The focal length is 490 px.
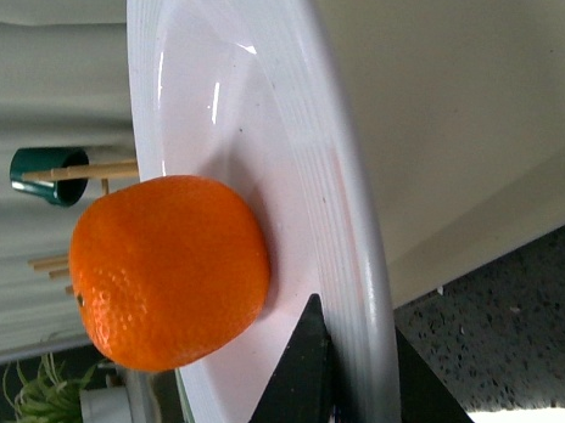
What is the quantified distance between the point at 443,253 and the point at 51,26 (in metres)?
0.36

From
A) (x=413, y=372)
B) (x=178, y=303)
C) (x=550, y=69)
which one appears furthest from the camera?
(x=178, y=303)

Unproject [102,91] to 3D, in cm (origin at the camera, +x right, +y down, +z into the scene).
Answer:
(-17.3, -11.6, 46.6)

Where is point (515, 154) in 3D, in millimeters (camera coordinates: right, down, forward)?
(67, -16, 138)

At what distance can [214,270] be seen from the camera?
6.03 inches

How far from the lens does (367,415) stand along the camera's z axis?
6.9 cm

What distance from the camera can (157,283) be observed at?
0.14m

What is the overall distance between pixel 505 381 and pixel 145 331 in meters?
0.12

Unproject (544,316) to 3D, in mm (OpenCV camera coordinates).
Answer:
(78, 31, 142)

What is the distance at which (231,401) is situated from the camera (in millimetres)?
189

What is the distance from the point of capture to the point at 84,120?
1.696 feet

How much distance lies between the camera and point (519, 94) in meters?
0.13

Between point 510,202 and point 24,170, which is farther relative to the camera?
point 24,170

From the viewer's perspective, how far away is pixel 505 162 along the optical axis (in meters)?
0.14

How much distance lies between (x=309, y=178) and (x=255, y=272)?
0.09 metres

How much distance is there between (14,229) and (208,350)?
62.6 cm

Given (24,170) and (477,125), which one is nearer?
(477,125)

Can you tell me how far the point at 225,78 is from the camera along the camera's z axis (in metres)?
0.17

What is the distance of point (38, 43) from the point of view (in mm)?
390

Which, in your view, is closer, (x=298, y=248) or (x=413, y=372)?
(x=413, y=372)

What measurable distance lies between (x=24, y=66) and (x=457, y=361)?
0.40 metres

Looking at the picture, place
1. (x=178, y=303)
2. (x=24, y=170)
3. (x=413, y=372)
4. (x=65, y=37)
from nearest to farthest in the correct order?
(x=413, y=372), (x=178, y=303), (x=65, y=37), (x=24, y=170)
